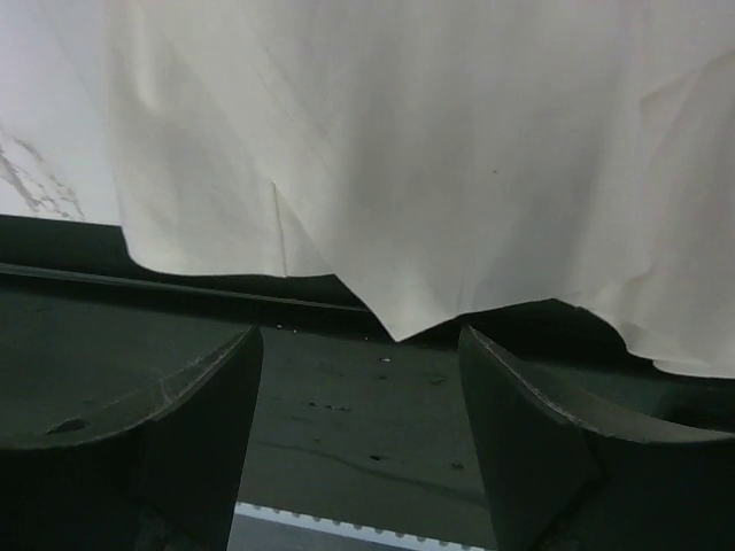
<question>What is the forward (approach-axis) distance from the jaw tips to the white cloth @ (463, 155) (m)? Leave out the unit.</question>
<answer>0.035</answer>
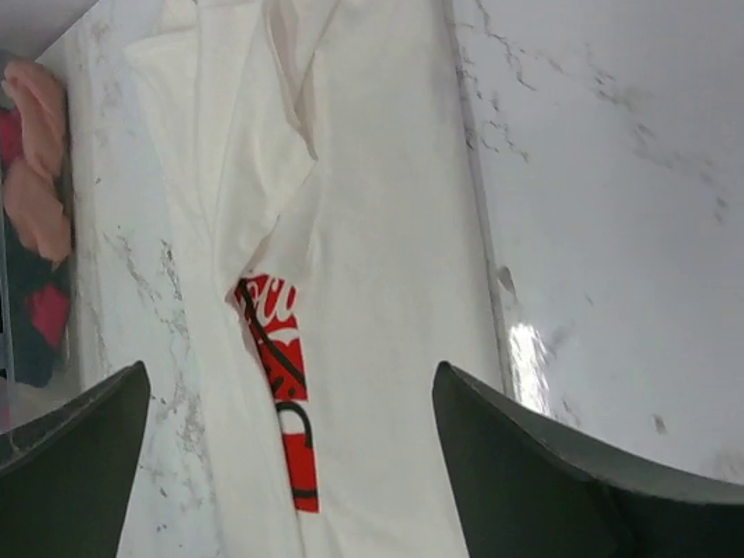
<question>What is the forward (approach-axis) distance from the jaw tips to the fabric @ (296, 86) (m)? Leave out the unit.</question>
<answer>0.268</answer>
